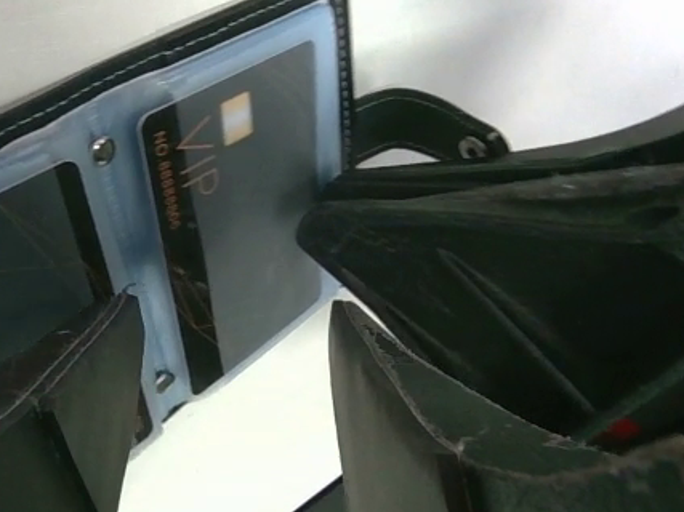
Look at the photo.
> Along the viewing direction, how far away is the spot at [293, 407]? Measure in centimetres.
The spot at [293, 407] sits about 24.7 cm away.
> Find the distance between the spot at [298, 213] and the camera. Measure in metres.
0.191 m, roughly.
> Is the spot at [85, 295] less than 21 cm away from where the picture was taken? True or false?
true
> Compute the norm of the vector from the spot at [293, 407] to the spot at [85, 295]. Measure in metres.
Looks like 0.117 m.
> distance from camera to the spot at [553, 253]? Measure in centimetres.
The spot at [553, 253] sits about 15.7 cm away.
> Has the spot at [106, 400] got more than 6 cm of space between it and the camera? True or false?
true
